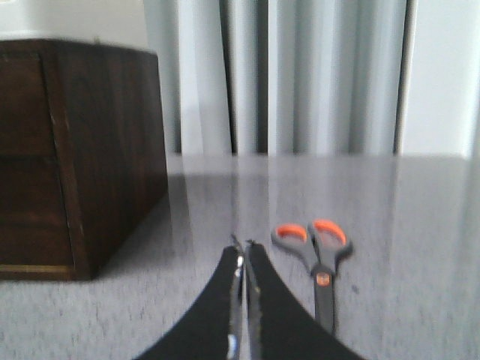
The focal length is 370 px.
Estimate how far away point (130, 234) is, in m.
0.41
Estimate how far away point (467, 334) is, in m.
0.25
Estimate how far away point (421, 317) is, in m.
0.27
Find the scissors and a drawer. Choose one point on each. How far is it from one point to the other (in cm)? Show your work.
Scissors: at (320, 244), depth ≈ 36.2 cm
Drawer: at (25, 124), depth ≈ 28.0 cm
Difference across the image ≈ 26.4 cm
Depth difference = 36.2 − 28.0 = 8.2 cm
Distance = √(difference across the image² + depth difference²) = √(26.4² + 8.2²) = 27.6 cm
